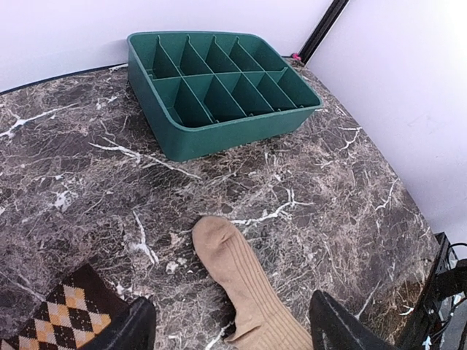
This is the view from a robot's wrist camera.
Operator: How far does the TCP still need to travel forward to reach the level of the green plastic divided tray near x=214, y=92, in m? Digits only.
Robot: 0.358
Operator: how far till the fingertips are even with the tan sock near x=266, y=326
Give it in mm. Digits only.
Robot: 105
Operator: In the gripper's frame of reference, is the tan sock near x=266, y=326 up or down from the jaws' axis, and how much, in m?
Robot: down by 0.187
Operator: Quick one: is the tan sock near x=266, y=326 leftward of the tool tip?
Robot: no
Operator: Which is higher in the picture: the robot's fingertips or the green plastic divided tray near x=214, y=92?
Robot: the green plastic divided tray near x=214, y=92
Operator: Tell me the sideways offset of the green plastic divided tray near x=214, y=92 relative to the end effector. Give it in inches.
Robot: left by 0.9
